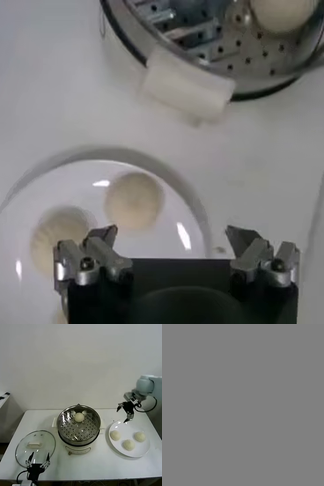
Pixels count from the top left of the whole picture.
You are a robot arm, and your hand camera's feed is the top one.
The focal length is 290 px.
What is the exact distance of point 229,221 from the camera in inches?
17.12

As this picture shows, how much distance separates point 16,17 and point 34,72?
86 mm

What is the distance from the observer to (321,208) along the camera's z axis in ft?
1.521

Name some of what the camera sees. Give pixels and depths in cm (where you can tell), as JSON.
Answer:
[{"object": "plate", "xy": [7, 220], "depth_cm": 38.5}, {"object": "steamer", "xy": [182, 36]}]

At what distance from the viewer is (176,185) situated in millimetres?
426

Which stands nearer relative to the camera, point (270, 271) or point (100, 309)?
point (100, 309)

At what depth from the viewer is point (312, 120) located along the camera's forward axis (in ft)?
1.560

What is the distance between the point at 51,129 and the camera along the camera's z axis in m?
0.406

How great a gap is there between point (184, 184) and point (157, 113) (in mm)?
114

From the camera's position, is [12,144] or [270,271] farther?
[12,144]

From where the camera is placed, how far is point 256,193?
44.7cm

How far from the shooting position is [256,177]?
450mm

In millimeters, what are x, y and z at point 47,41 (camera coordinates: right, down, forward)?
(-168, -175, 417)

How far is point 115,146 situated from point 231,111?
0.615 feet

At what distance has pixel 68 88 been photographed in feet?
1.362

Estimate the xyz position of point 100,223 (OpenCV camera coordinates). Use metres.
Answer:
(-0.086, 0.085, 0.401)

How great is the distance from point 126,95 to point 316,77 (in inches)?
12.63

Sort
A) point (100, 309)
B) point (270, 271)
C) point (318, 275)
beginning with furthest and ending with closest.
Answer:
point (318, 275) → point (270, 271) → point (100, 309)
